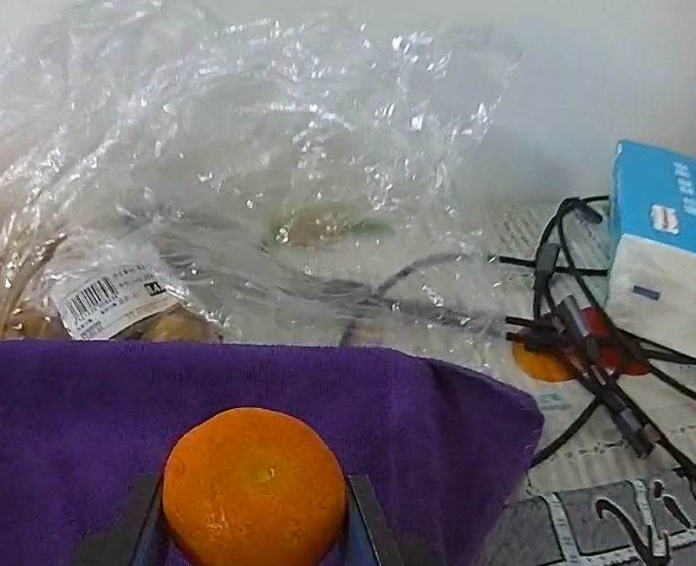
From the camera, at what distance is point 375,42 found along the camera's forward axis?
0.20 metres

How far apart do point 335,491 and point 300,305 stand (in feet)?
0.47

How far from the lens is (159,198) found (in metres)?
0.25

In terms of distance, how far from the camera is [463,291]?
0.26 metres

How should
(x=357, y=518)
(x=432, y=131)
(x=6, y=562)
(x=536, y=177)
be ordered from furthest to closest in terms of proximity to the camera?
(x=536, y=177) → (x=432, y=131) → (x=6, y=562) → (x=357, y=518)

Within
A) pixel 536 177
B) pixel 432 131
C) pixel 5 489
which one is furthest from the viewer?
pixel 536 177

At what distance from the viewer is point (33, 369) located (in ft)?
0.64

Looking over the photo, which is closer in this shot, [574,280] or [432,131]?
[432,131]

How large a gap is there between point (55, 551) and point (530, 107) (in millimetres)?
363

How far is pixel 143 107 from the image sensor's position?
0.802ft

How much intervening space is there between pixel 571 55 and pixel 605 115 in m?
0.05

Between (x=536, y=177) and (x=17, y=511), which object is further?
(x=536, y=177)

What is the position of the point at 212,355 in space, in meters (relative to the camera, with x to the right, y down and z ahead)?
(-0.050, 0.027, 0.193)

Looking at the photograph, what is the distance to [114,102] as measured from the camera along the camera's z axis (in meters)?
0.25

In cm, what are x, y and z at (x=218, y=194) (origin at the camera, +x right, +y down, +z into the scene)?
(-6.3, -4.5, 25.9)

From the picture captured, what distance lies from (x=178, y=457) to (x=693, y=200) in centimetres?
29.3

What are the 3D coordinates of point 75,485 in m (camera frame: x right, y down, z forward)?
(-0.105, 0.078, 0.178)

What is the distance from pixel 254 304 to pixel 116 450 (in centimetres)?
8.6

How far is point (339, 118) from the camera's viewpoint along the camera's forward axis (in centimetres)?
22.3

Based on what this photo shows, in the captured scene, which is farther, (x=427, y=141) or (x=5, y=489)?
(x=427, y=141)

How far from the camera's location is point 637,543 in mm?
164

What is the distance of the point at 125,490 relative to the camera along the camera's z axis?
178 millimetres

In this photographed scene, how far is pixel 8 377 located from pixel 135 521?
153 millimetres
